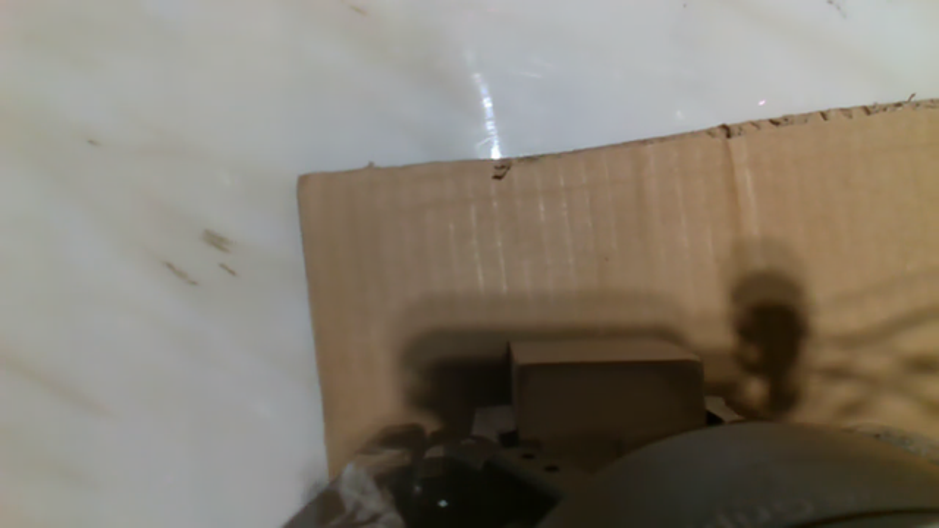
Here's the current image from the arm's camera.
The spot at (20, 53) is 0.000 m above the work surface.
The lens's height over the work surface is 0.232 m.
